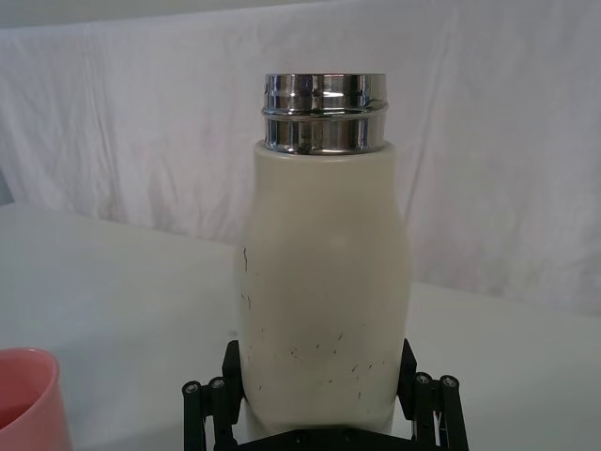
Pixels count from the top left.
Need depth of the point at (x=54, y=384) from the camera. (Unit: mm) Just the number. 185
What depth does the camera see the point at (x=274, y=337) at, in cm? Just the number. 12.6
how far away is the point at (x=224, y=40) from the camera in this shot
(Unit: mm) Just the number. 495
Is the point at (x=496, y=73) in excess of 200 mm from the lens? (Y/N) Y.
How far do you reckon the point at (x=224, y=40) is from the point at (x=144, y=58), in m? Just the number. 0.150
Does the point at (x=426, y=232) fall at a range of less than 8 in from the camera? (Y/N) N.
